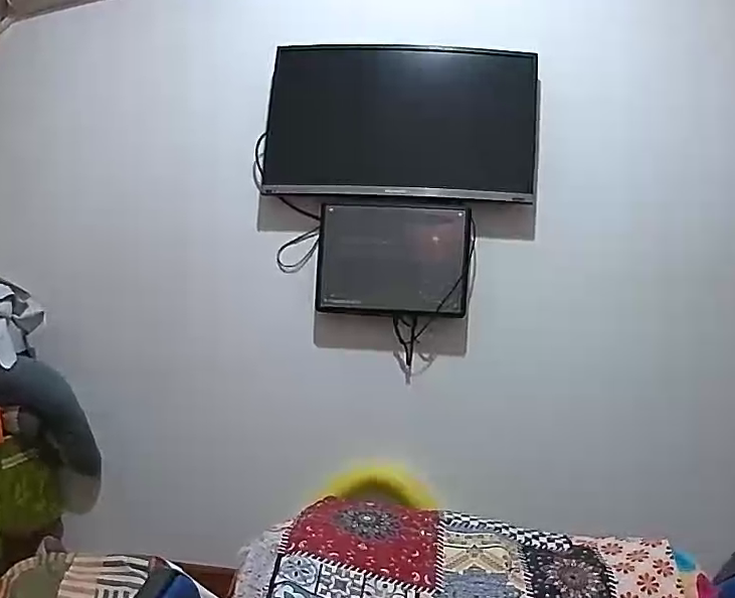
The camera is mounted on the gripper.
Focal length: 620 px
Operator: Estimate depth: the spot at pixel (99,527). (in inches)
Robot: Roughly 69.6 in.
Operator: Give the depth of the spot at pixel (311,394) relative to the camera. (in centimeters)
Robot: Roughly 170.9 cm.
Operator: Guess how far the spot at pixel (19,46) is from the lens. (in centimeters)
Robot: Roughly 186.4 cm.
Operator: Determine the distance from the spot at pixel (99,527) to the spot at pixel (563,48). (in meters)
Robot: Roughly 2.045 m.
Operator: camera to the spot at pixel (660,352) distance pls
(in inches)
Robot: Roughly 63.4 in.
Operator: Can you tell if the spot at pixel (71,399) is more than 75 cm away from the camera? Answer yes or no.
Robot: Yes.
